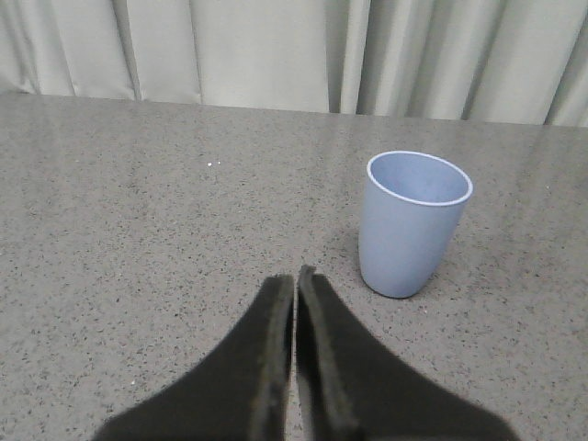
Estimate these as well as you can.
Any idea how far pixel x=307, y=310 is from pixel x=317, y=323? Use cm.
0.9 cm.
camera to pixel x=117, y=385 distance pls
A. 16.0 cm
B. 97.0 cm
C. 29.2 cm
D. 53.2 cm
C
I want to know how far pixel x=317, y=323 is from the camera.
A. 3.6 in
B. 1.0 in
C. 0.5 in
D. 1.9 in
A
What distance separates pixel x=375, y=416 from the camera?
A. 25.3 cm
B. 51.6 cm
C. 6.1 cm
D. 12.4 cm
C
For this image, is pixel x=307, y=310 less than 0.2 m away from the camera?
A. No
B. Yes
B
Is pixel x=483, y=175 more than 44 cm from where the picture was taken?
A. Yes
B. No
A
